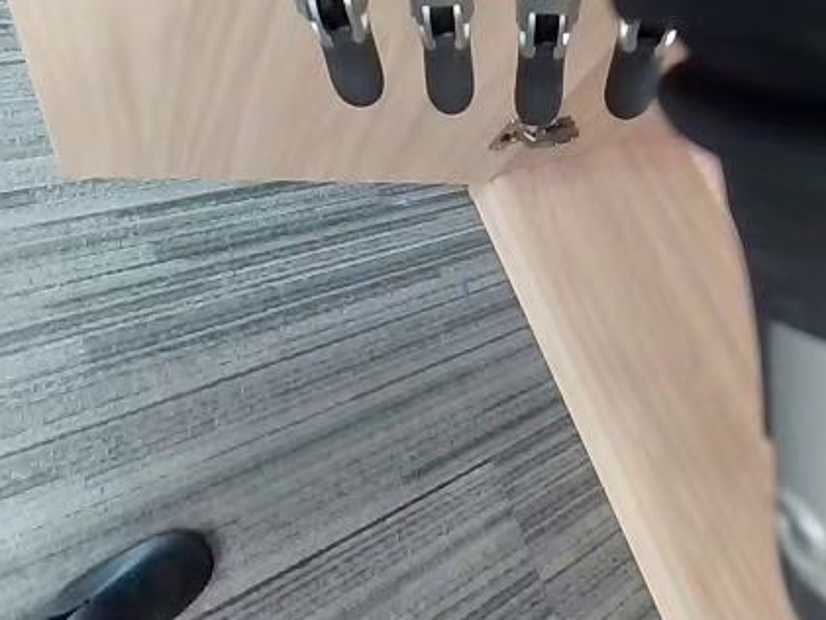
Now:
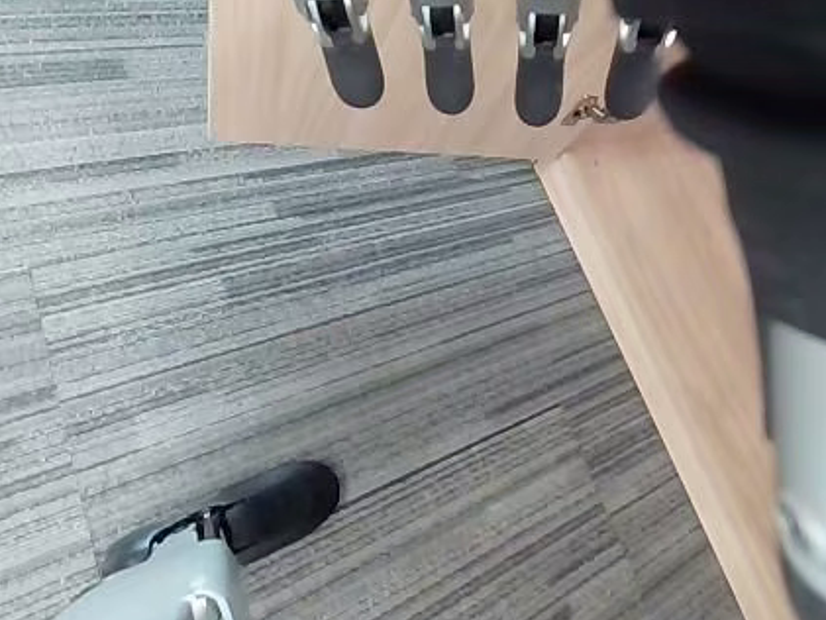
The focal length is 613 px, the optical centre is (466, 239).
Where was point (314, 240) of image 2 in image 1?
[202, 286]
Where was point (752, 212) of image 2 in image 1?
on the gripper
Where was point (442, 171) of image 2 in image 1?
[361, 198]
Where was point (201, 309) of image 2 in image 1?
[56, 376]
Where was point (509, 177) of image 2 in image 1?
[439, 202]
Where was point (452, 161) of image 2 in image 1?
[371, 187]
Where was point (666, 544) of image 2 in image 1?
[606, 610]
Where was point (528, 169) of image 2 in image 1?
[461, 193]
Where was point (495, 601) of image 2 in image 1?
out of view
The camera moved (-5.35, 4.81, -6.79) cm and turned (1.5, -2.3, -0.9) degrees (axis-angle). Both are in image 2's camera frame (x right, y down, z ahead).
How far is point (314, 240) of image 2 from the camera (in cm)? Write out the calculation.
Match in image 1: (202, 286)
Lens distortion: small
With the camera's turn undone = (202, 286) rotated by (-1.5, 2.3, 0.9) degrees = (229, 297)
Shift in x = 229 - 314 = -85 px
Pixels from centre = 229 - 466 = -237 px
Depth = (focal length · move right - pixels from centre · move ahead) / shift = (613 · (-5.35) - (-237) · (-6.79)) / (-85) = (-3279.55 - 1609.23) / (-85) = -4888.78 / (-85) = 57.5 cm
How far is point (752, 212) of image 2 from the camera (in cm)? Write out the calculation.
Match in image 1: it moves with the camera, so can't triangulate
Depth ≈ 6.5 cm
